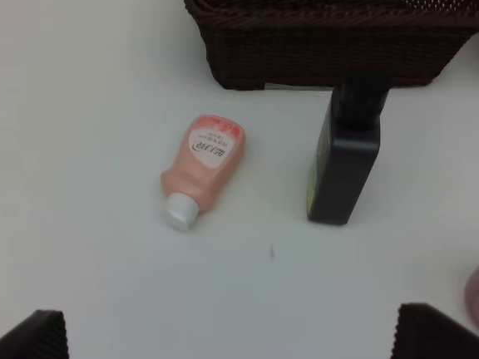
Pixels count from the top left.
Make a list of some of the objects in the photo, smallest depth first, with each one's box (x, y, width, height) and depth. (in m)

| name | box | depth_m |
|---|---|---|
| black bottle | [307, 71, 82, 154] | 0.347 |
| pink plastic bottle | [161, 116, 84, 115] | 0.441 |

